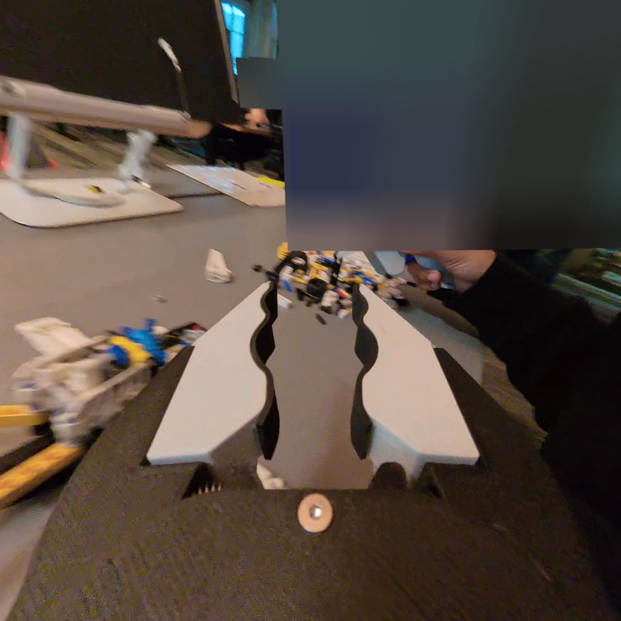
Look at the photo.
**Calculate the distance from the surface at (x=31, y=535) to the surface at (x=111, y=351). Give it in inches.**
roughly 3.5 inches

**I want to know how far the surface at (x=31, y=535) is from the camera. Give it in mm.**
Roughly 140 millimeters from the viewpoint.

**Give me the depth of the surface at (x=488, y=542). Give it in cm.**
The depth is 4.5 centimeters.

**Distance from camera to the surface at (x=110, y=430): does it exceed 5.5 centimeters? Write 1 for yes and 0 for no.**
1

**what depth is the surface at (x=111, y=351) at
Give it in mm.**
It's about 163 millimeters away.

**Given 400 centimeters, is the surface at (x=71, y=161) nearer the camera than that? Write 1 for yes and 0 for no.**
1

